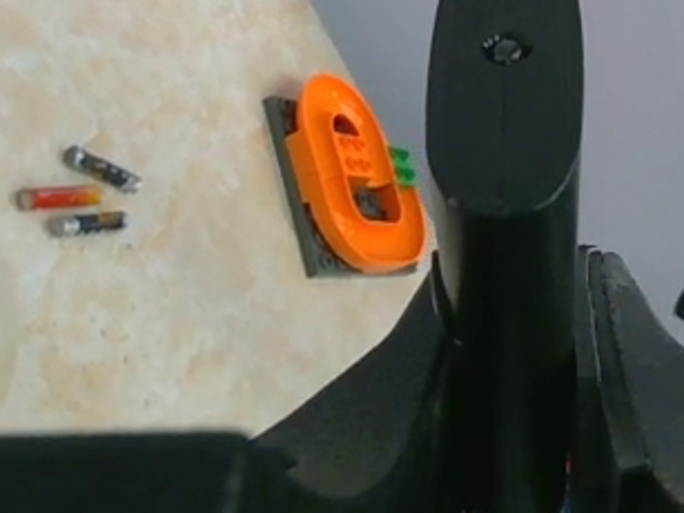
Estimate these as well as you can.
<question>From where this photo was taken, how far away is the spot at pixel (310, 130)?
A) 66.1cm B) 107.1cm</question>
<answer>A</answer>
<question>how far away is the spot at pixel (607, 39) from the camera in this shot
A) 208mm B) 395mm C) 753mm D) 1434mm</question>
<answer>C</answer>
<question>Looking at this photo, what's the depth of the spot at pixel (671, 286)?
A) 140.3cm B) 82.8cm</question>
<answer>B</answer>
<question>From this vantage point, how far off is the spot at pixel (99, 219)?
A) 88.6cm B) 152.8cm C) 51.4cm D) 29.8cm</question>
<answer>C</answer>
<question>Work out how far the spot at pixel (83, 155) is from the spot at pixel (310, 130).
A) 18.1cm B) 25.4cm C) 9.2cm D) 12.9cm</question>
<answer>A</answer>
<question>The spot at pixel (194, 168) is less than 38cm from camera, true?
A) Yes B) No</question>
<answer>B</answer>
